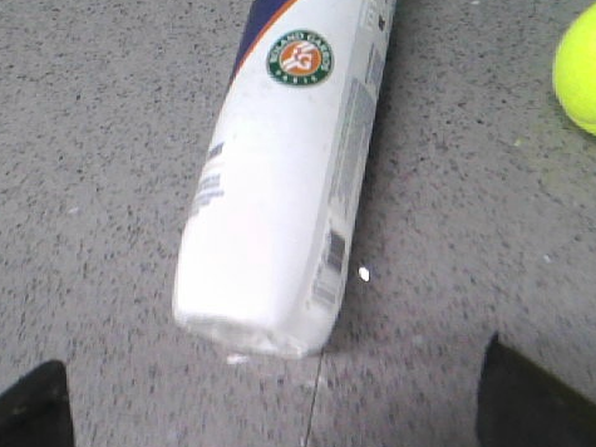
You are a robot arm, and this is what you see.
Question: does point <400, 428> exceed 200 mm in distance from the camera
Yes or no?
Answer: Yes

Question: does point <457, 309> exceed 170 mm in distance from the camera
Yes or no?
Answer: Yes

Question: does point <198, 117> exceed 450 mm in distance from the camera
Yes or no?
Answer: No

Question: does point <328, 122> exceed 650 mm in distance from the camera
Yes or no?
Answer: No

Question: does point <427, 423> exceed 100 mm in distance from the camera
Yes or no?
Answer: Yes

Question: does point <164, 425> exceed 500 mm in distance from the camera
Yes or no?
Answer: No

